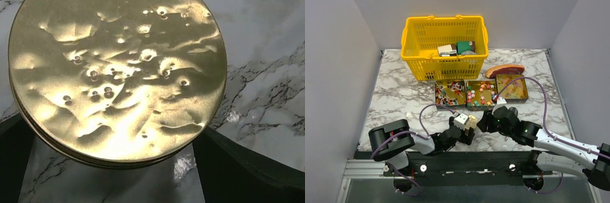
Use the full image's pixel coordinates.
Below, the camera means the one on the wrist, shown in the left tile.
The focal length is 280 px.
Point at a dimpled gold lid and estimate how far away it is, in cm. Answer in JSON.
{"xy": [117, 60], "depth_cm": 9.9}
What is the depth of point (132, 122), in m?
0.094
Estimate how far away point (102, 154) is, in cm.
9.0
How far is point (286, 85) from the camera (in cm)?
19.3
